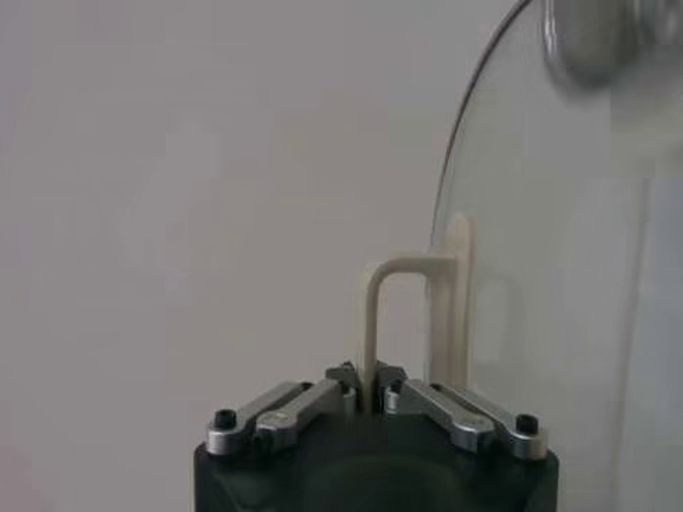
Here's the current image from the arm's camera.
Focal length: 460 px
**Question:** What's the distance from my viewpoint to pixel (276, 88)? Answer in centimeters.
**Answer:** 59.3 centimeters

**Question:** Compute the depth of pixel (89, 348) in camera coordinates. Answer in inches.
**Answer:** 26.1 inches

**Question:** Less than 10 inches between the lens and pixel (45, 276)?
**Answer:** no

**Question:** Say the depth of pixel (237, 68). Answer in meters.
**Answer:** 0.595 meters

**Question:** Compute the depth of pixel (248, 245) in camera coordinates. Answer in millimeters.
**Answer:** 619 millimeters

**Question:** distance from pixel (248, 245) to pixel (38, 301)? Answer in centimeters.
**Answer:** 32.8 centimeters

